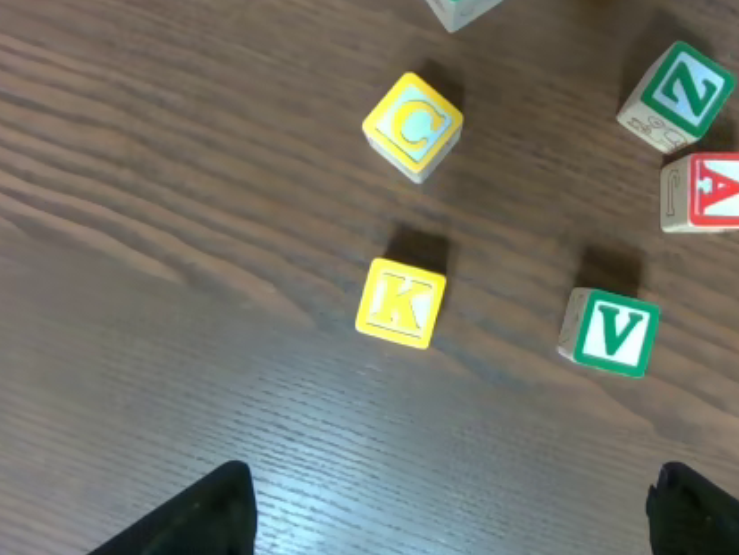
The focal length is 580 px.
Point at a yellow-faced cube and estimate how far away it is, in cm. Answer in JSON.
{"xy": [402, 297], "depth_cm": 22.8}
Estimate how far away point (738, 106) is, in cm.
26.0
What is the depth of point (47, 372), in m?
0.26
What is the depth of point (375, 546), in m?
0.26
